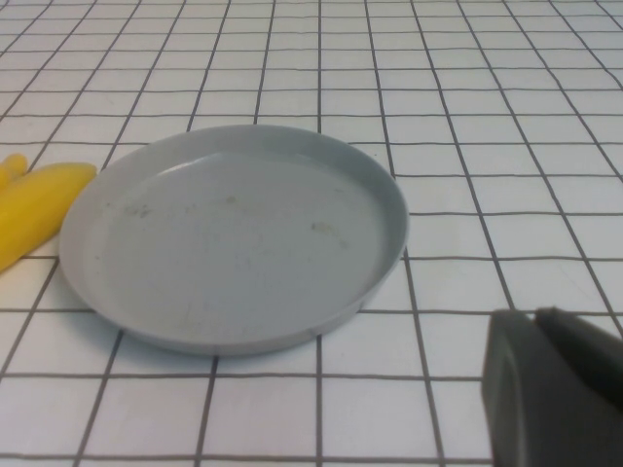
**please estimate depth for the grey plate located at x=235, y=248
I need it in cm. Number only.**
34.7

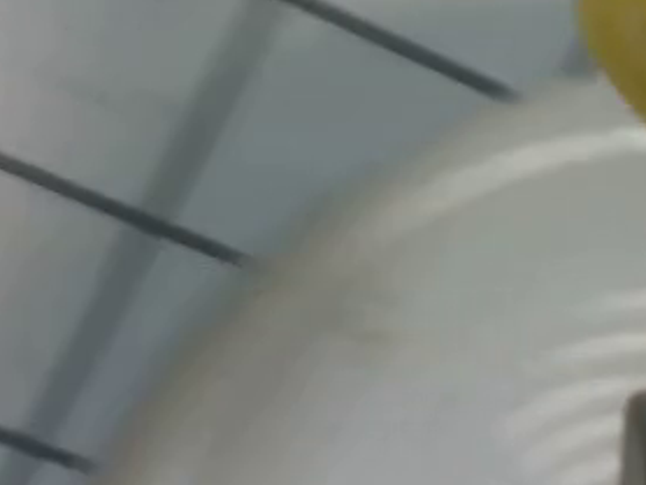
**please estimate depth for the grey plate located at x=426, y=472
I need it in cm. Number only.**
23.1

